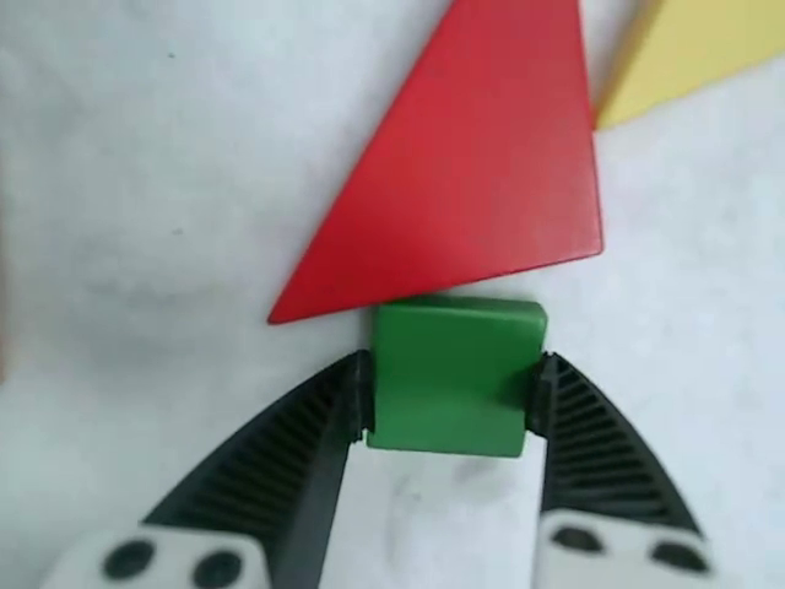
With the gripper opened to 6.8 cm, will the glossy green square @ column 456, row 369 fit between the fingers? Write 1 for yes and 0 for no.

1

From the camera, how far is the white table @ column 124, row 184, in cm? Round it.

11

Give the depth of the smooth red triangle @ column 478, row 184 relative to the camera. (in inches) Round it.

4

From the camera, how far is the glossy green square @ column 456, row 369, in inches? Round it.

5

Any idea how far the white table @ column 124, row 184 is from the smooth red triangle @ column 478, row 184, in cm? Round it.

7

